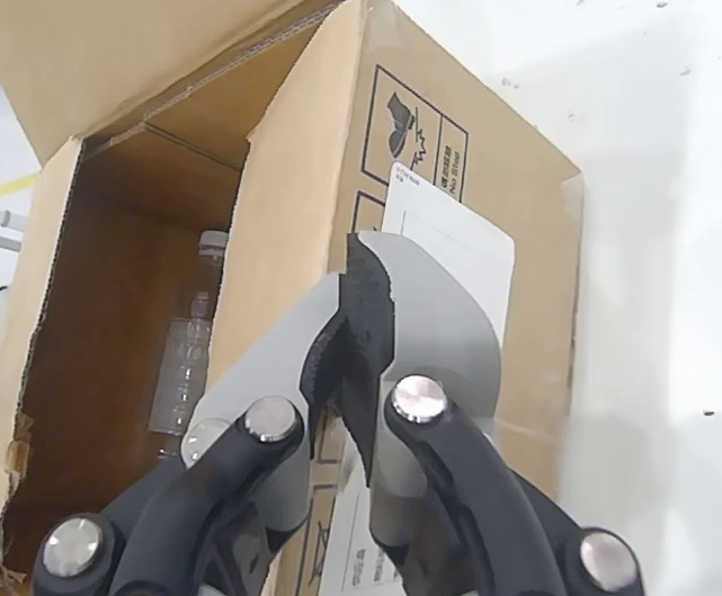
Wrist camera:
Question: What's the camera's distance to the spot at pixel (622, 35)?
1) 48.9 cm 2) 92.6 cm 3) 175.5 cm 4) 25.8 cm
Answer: 4)

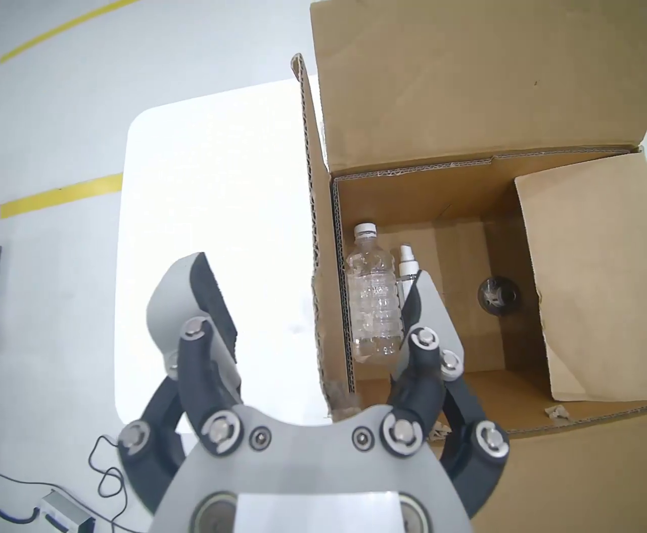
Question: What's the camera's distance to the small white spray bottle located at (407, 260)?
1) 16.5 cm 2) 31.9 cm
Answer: 2)

